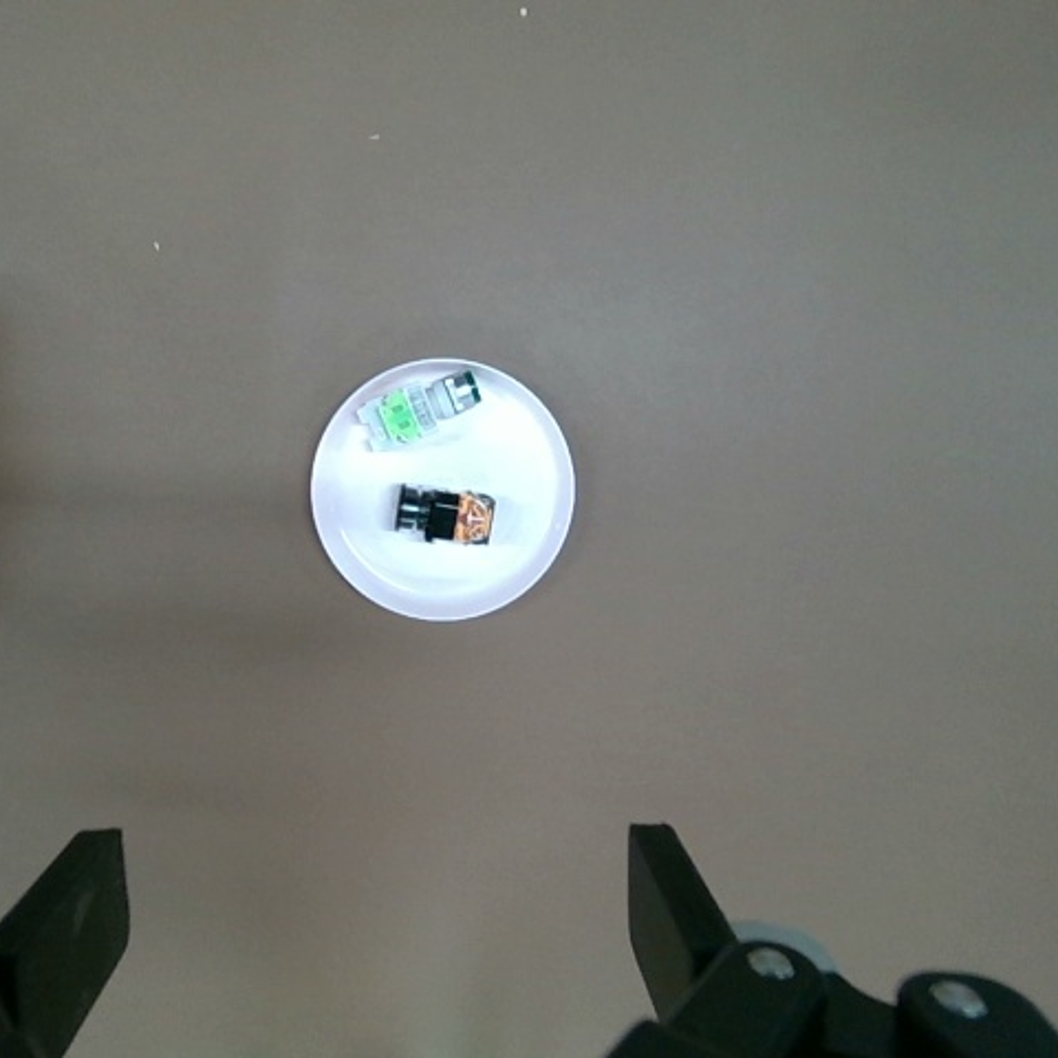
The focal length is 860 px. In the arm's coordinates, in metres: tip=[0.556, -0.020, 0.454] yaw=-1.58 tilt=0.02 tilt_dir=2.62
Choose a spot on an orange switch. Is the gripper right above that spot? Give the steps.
Orange switch: pixel (441, 514)
Going straight down, the gripper lands at: (418, 531)
Gap right in the image ≈ 0.016 m
Gap up in the image ≈ 0.013 m
Image right, in the arm's axes = (cos(yaw), sin(yaw)) = (cos(-1.58), sin(-1.58)) = (-0.009, -1.000)
Image up, in the arm's axes = (-sin(yaw), cos(yaw)) = (1.000, -0.009)
Move = gap right * image right + gap up * image up = 0.016 * (-0.009, -1.000) + 0.013 * (1.000, -0.009) = (0.013, -0.016) m
Goal = tip + move = (0.556, -0.020) + (0.013, -0.016) = (0.569, -0.036) m
Distance to move = sqrt(0.013^2 + (-0.016)^2) = 0.021 m
Lined up (within 0.02 m)? 0.021 >= 0.02, so no
